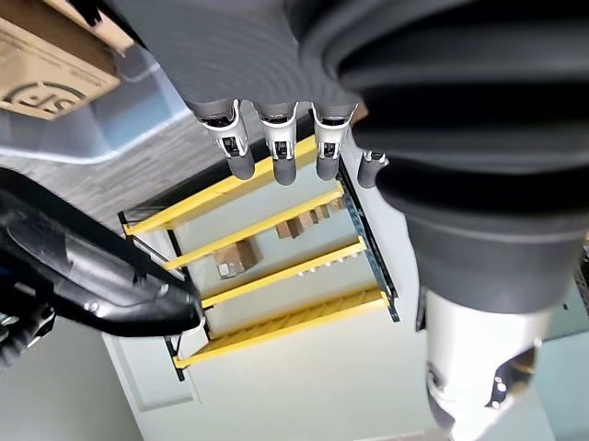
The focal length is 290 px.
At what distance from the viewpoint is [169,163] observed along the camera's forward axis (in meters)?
1.423

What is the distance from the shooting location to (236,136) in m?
0.143

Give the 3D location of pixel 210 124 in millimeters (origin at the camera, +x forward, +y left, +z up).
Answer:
(127, 40, 49)

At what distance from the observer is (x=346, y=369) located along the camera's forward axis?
1.597 m

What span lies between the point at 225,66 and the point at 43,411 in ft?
7.951

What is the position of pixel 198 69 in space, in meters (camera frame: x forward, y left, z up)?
(0.079, 0.028, 0.046)

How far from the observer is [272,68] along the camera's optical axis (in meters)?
0.075

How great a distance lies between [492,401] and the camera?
7.9 cm

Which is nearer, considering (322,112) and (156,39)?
(156,39)

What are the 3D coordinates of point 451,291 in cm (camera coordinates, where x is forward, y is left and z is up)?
(6.8, -3.5, -1.3)

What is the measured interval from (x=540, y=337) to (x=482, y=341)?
13 mm

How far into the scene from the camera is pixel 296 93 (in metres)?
0.084

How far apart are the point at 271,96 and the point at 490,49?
2.36 inches

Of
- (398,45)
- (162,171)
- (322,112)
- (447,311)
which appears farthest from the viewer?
(162,171)

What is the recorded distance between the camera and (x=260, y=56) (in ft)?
0.233

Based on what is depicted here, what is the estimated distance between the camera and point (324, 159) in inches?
6.82

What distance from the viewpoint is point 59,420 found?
5.640 feet

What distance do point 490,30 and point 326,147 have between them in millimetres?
122

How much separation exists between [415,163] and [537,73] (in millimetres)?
26

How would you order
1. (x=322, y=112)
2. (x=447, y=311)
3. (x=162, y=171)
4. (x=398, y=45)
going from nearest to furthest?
(x=398, y=45) → (x=447, y=311) → (x=322, y=112) → (x=162, y=171)

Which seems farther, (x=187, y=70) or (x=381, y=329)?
(x=381, y=329)

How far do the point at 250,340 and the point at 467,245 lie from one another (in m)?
1.467

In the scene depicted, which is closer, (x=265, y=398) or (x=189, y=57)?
(x=189, y=57)
